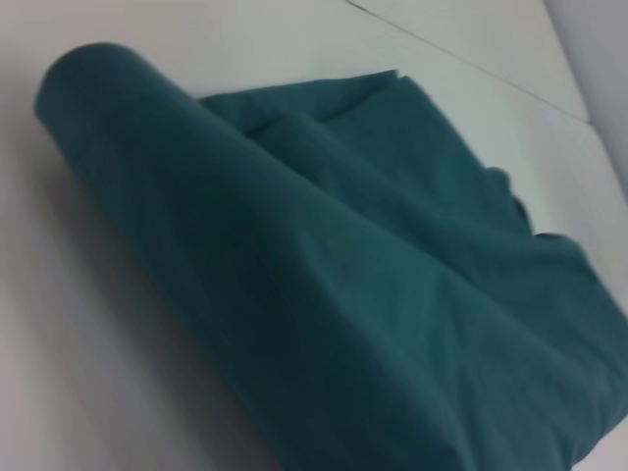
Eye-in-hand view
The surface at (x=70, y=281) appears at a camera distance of 18.5 cm.
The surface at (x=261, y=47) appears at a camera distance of 30.5 cm.
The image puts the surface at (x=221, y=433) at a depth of 20.2 cm.
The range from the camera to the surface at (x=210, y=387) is 20.5 cm.
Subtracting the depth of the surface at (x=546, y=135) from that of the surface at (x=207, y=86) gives -31.5 cm.
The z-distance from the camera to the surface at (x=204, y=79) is 26.5 cm.
